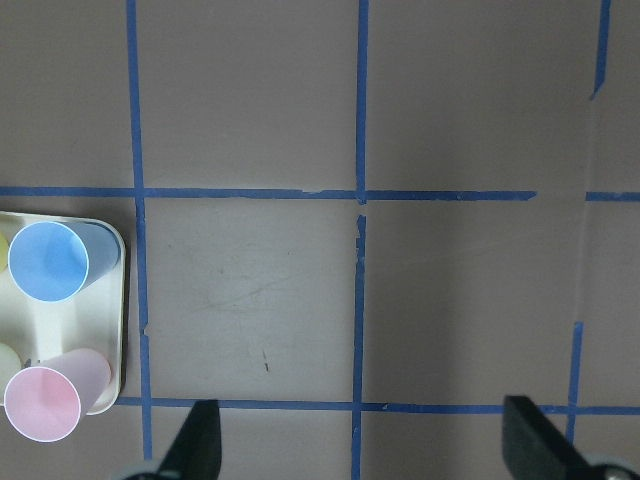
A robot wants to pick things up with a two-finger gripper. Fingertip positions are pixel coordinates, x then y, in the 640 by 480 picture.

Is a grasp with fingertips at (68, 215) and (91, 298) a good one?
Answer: Yes

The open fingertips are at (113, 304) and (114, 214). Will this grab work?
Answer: No

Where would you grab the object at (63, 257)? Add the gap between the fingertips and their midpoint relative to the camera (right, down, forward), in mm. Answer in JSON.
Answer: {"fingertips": [[51, 213], [80, 300]], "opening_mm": 90, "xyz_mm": [-254, 15, 459]}

